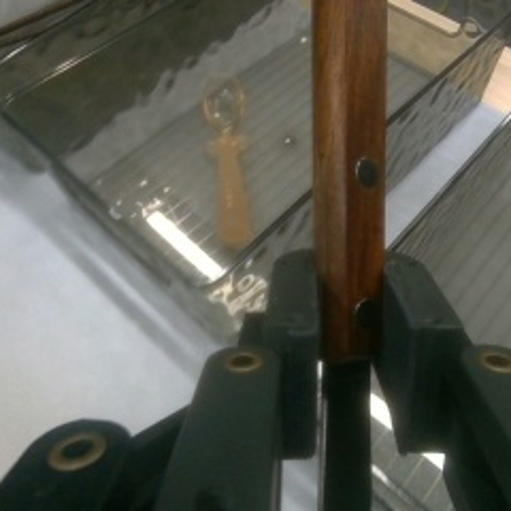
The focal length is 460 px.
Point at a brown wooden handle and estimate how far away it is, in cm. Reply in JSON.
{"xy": [350, 307], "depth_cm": 8.1}
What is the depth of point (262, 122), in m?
0.321
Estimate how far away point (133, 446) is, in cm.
5.8
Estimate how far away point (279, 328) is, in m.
0.069
